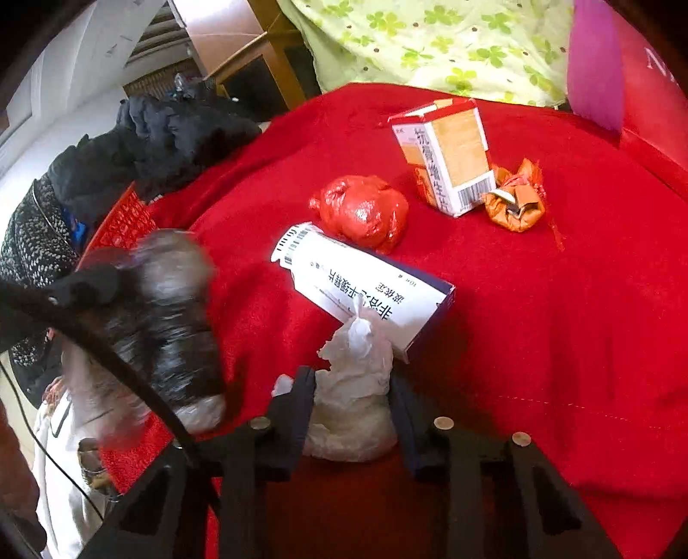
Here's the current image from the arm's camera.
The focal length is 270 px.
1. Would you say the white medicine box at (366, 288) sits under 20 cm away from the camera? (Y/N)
Y
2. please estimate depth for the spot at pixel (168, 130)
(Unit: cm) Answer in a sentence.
In this image, the depth of the spot at pixel (168, 130) is roughly 44.0 cm.
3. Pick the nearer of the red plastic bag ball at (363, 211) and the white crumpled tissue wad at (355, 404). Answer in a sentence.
The nearer to the camera, of the red plastic bag ball at (363, 211) and the white crumpled tissue wad at (355, 404), is the white crumpled tissue wad.
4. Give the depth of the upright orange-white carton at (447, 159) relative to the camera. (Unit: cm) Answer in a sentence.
The depth of the upright orange-white carton at (447, 159) is 14.6 cm.
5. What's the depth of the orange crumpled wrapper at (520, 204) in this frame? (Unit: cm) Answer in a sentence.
The orange crumpled wrapper at (520, 204) lies at roughly 13.5 cm from the camera.
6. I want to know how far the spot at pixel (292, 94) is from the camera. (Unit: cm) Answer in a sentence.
Seen from the camera, the spot at pixel (292, 94) lies at a depth of 76.4 cm.
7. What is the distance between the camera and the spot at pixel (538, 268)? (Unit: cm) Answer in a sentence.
From the viewpoint of this photo, the spot at pixel (538, 268) is 12.5 cm away.
